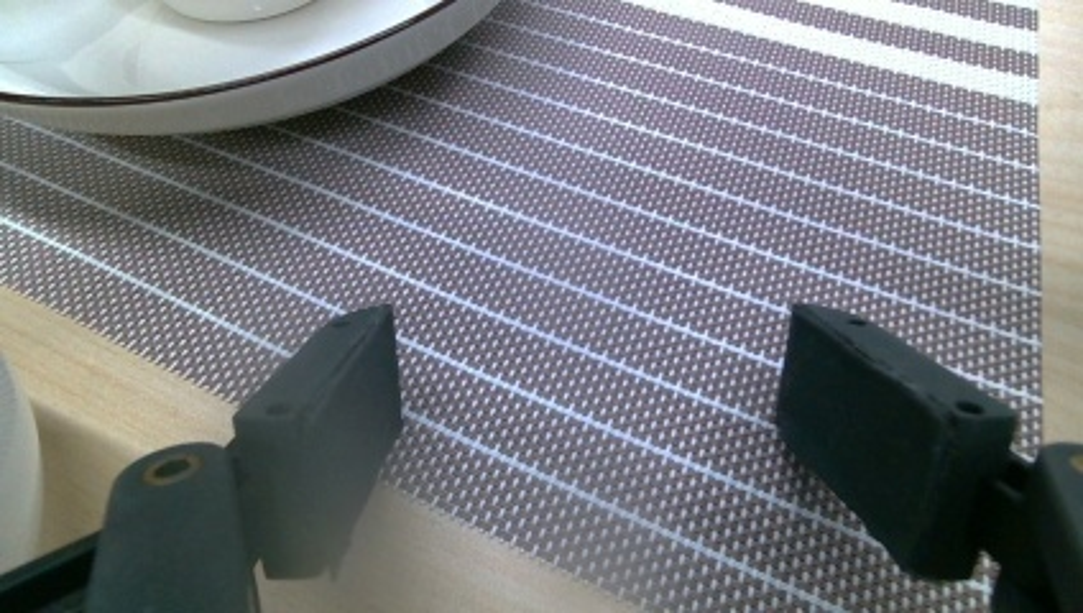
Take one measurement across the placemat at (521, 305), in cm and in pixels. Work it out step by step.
Physical size ~ 21.1 cm
Endpoints: (49, 305), (1038, 305)
Size in the image = 1038 - 49 = 989 px
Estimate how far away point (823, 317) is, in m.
0.083
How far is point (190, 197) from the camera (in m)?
0.134
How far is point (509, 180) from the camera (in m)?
0.135
